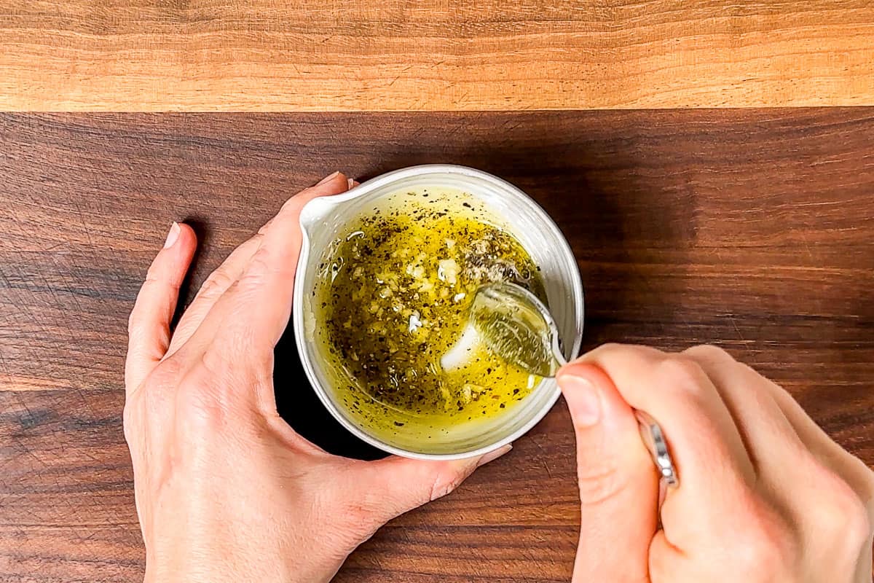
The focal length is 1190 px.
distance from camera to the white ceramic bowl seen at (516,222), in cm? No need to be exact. Roughly 46 cm from the viewpoint.
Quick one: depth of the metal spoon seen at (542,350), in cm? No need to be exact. 43 cm or so.
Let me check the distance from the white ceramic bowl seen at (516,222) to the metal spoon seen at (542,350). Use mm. About 56 mm, straight-line.
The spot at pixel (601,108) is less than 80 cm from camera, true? yes
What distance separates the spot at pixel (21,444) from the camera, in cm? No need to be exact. The depth is 49 cm.
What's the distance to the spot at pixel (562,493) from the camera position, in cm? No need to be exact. Approximately 48 cm.
